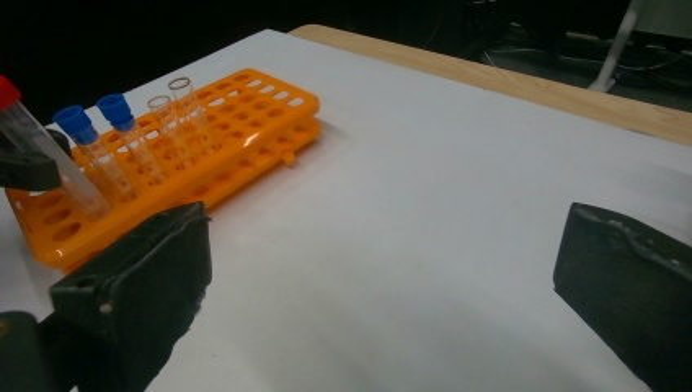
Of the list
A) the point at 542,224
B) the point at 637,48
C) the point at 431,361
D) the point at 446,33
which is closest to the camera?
the point at 431,361

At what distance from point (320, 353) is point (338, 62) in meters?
0.39

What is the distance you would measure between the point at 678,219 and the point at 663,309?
0.26 meters

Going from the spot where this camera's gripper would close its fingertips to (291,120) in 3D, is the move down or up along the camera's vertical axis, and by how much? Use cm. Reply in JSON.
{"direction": "up", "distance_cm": 7.4}

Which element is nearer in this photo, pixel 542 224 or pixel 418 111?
pixel 542 224

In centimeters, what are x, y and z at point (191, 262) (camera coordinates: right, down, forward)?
(-3.3, 1.4, 7.6)

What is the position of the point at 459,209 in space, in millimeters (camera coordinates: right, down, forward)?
(90, 11, 280)

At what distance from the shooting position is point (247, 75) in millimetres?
381

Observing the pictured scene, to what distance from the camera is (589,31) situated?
5.731ft

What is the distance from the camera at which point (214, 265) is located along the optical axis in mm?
266

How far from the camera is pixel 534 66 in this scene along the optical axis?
5.498ft

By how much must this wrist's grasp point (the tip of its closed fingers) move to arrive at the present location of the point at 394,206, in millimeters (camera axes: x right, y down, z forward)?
(31, 3, 178)

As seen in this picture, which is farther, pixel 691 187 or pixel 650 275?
pixel 691 187

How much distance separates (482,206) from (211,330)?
0.22 m

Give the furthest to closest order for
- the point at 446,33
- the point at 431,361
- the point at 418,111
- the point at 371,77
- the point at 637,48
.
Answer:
1. the point at 637,48
2. the point at 446,33
3. the point at 371,77
4. the point at 418,111
5. the point at 431,361

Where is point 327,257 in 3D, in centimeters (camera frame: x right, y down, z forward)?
(-1.3, 4.5, 26.1)

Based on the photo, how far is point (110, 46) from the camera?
862 mm

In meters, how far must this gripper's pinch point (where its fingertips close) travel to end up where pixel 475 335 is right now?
0.14

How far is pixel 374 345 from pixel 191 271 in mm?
161

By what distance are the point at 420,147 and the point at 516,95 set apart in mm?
175

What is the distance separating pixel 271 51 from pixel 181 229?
0.53 metres

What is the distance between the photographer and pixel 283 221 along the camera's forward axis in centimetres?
29.1

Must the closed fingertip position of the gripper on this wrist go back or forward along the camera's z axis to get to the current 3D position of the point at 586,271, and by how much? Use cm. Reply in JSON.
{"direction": "back", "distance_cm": 3.6}

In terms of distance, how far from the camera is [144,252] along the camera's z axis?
0.06m

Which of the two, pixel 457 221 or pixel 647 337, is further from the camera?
pixel 457 221

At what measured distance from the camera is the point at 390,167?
0.32m

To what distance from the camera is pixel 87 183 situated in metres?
0.23
